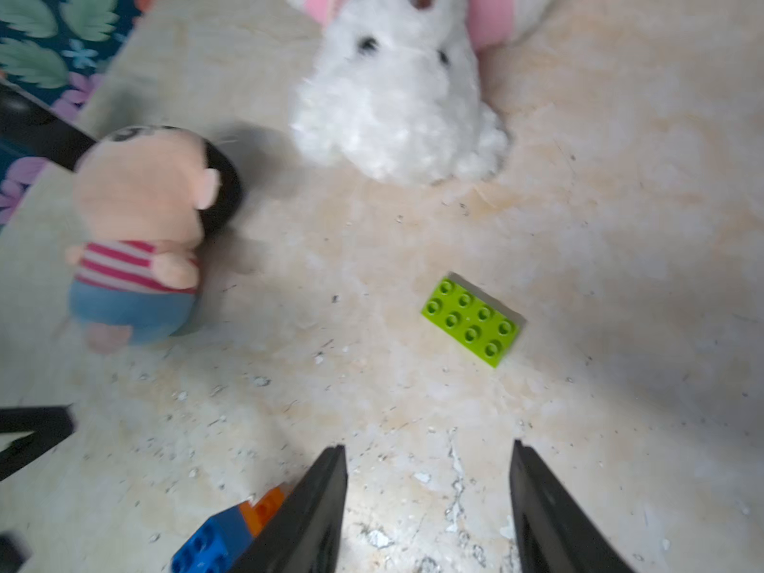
Looking at this wrist camera image, in which direction, left or right, would the small blue brick located at [222, 539] have to be shifted to sit in line with the gripper? Right.
To end up at the green brick located at [456, 310], should the small blue brick located at [222, 539] be nudged left or right? Right.
Would 24 centimetres of travel straight ahead put the fingertips further forward than the green brick located at [456, 310]? Yep.
